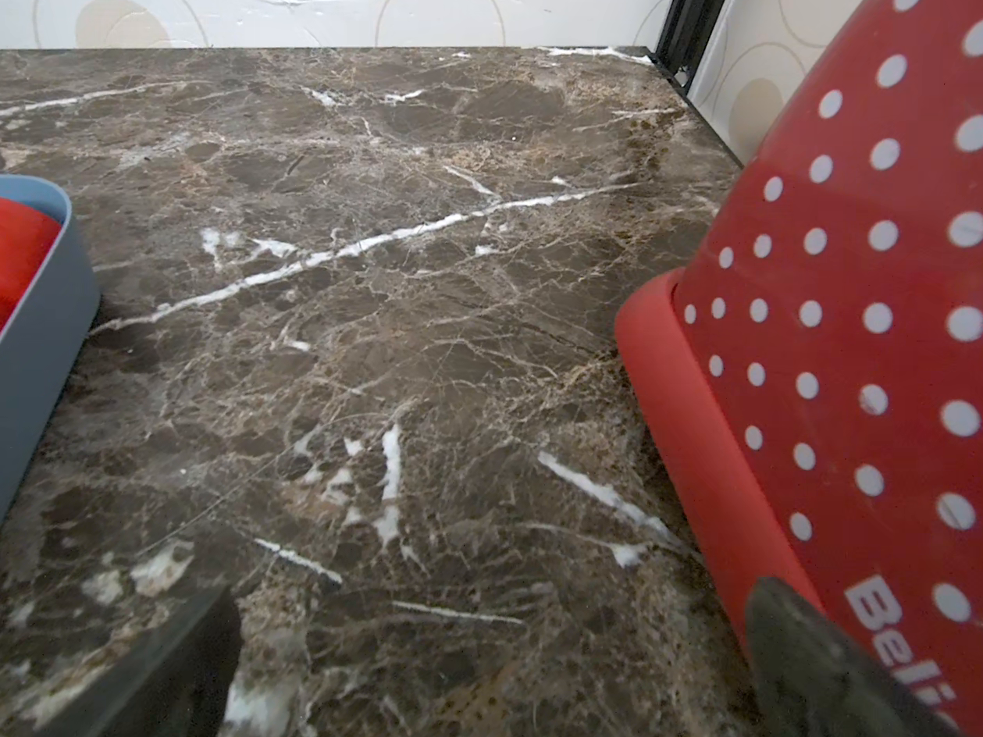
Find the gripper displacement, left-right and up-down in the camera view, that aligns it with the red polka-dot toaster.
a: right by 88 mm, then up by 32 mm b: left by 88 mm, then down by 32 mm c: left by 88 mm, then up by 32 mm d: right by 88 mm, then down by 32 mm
a
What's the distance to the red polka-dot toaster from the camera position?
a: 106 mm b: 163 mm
a
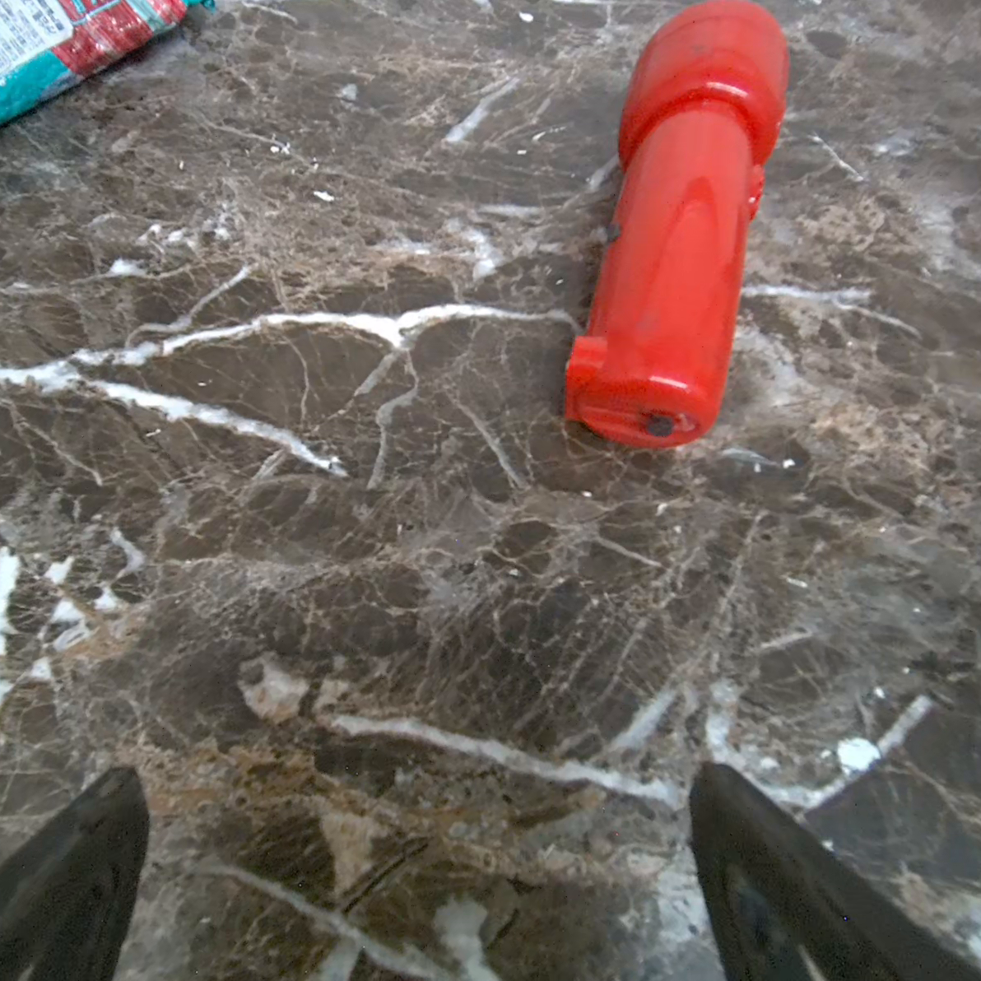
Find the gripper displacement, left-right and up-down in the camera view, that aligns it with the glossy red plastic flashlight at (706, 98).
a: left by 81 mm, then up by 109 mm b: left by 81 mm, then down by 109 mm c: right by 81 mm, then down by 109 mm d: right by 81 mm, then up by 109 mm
d
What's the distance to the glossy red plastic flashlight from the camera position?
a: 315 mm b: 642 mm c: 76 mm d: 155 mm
d
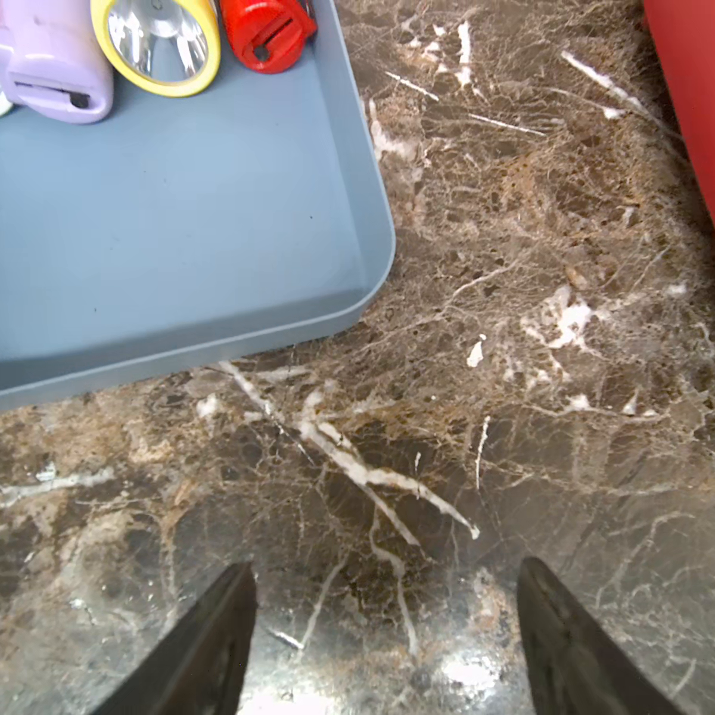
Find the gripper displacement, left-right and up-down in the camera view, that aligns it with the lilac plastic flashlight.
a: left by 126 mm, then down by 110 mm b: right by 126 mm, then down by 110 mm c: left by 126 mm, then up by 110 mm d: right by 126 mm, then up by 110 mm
c
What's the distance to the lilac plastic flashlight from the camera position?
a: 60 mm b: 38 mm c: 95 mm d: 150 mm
d
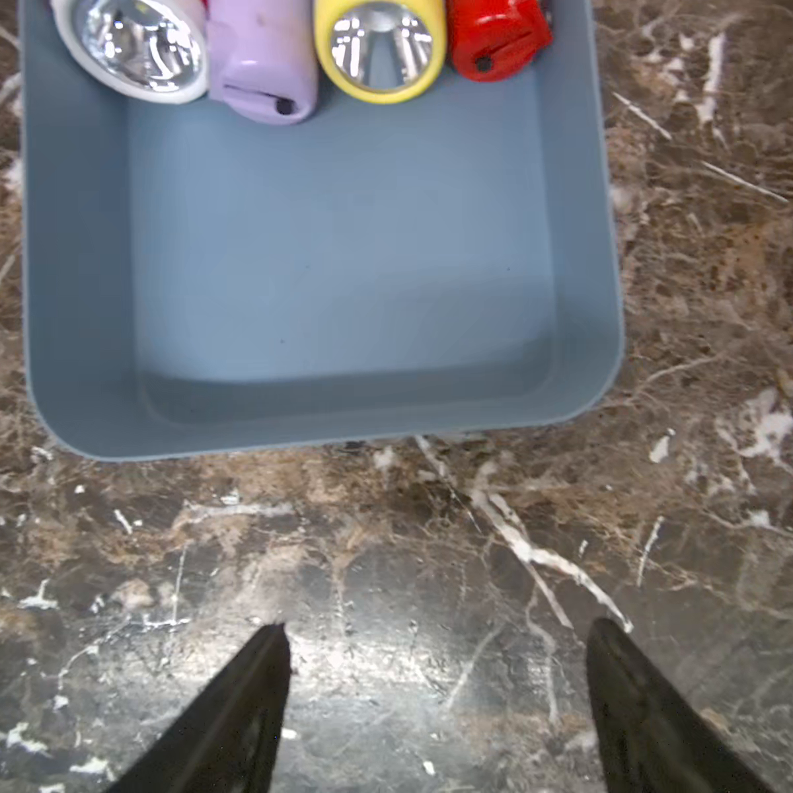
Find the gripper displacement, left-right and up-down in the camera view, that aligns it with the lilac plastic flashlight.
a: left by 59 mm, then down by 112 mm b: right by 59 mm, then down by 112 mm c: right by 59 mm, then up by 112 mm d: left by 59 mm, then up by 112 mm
d
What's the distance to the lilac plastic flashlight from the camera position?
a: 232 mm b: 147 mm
b
